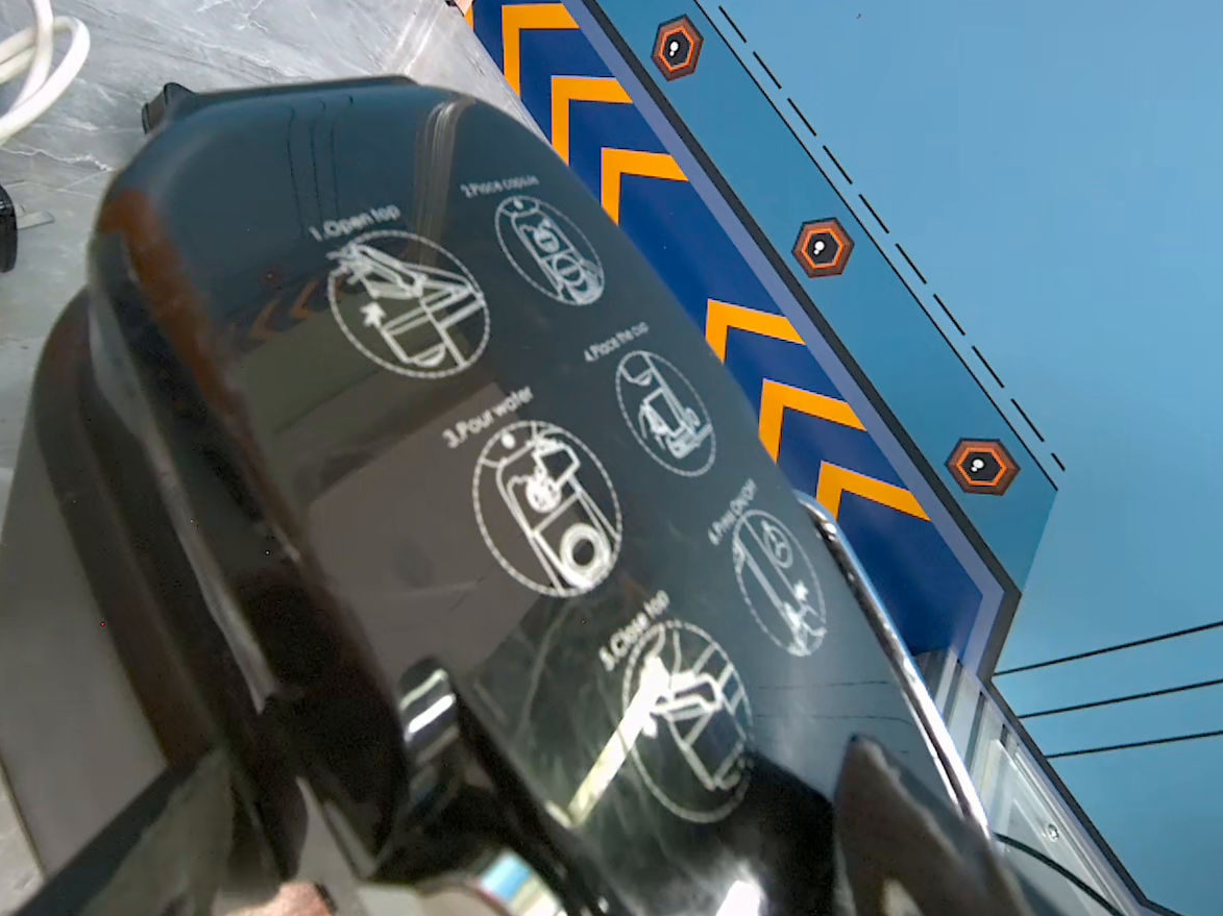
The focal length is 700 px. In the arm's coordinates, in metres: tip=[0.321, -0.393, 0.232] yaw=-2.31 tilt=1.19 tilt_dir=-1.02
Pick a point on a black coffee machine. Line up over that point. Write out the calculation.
Black coffee machine: pixel (297, 446)
Spot straight below the gripper: (536, 777)
Gap right in the picture: about -0.042 m
Gap up in the picture: about 0.030 m
Picture right, in the arm's axes = (cos(yaw), sin(yaw)) = (cos(-2.31), sin(-2.31)) = (-0.674, -0.739)
Picture up, in the arm's axes = (-sin(yaw), cos(yaw)) = (0.739, -0.674)
Move = gap right * picture right + gap up * picture up = -0.042 * (-0.674, -0.739) + 0.030 * (0.739, -0.674) = (0.050, 0.011) m
New position = tip + move = (0.321, -0.393) + (0.050, 0.011) = (0.371, -0.382) m
Distance to move = sqrt(0.050^2 + 0.011^2) = 0.051 m
Lined up to begin with (within 0.02 m)? 0.051 >= 0.02, so no
